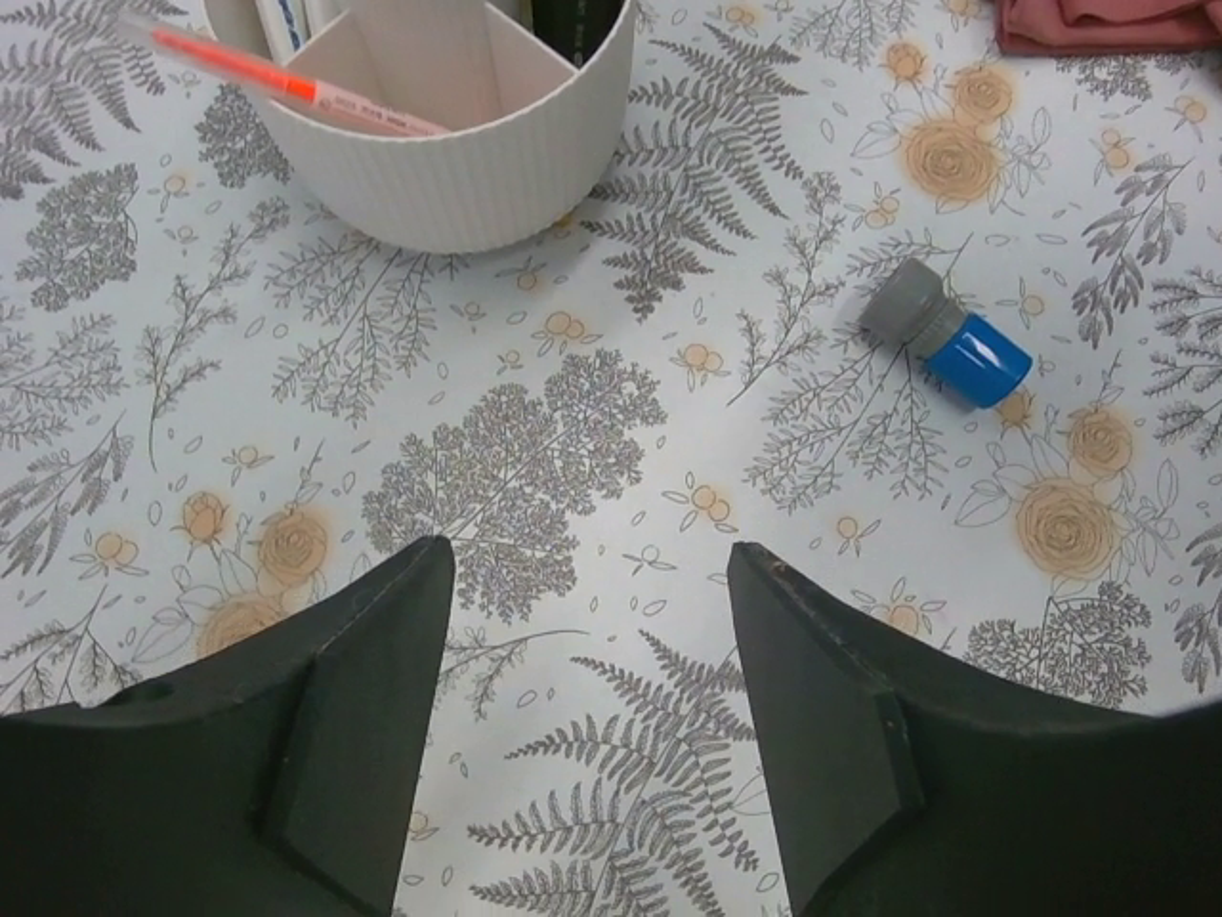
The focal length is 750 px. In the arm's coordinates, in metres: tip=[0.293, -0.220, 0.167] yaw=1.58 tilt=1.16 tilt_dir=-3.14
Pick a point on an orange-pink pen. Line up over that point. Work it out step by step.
Orange-pink pen: at (306, 90)
Spot straight below the gripper: (587, 616)
Gap right in the image ≈ -0.091 m
Gap up in the image ≈ 0.156 m
Image right, in the arm's axes = (cos(yaw), sin(yaw)) = (cos(1.58), sin(1.58)) = (-0.009, 1.000)
Image up, in the arm's axes = (-sin(yaw), cos(yaw)) = (-1.000, -0.009)
Move = gap right × image right + gap up × image up = -0.091 × (-0.009, 1.000) + 0.156 × (-1.000, -0.009) = (-0.155, -0.092) m
Goal = tip + move = (0.293, -0.220) + (-0.155, -0.092) = (0.138, -0.312) m
Distance to move = √((-0.155)² + (-0.092)²) = 0.180 m
Lined up to begin with (within 0.02 m)? 0.180 ≥ 0.02, so no
